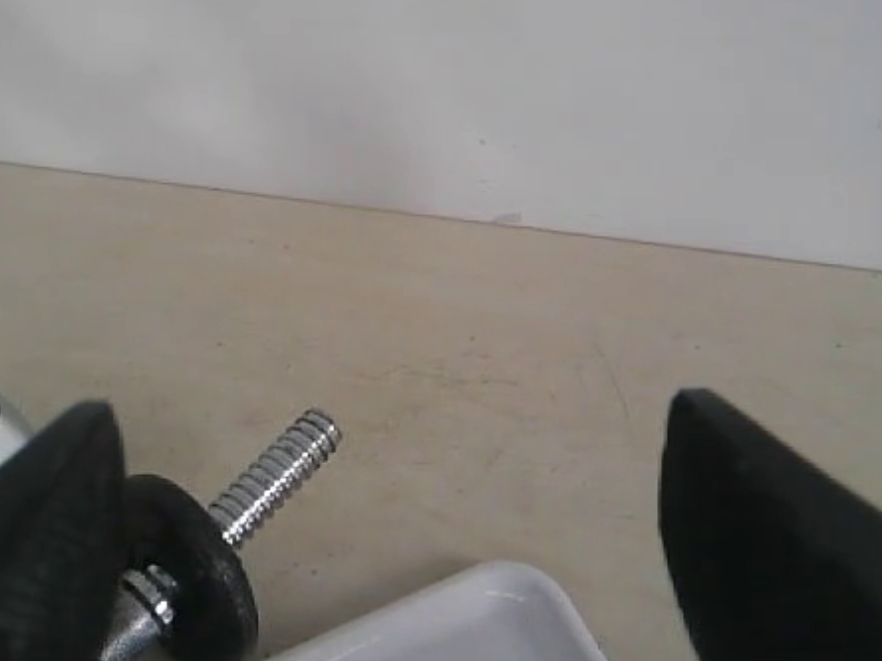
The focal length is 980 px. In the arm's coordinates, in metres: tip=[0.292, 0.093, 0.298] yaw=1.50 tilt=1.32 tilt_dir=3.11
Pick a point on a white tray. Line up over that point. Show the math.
White tray: at (489, 642)
Going straight down, the gripper lands: below the picture
Gap right in the picture ~ 0.003 m
Gap up in the picture ~ 0.162 m
Picture right, in the arm's axes = (cos(yaw), sin(yaw)) = (cos(1.50), sin(1.50)) = (0.071, 0.997)
Picture up, in the arm's axes = (-sin(yaw), cos(yaw)) = (-0.997, 0.071)
Move = gap right * picture right + gap up * picture up = 0.003 * (0.071, 0.997) + 0.162 * (-0.997, 0.071) = (-0.161, 0.014) m
New position = tip + move = (0.292, 0.093) + (-0.161, 0.014) = (0.131, 0.107) m
Distance to move = sqrt((-0.161)**2 + 0.014**2) = 0.162 m
Already lined up (within 0.02 m)? 0.162 >= 0.02, so no
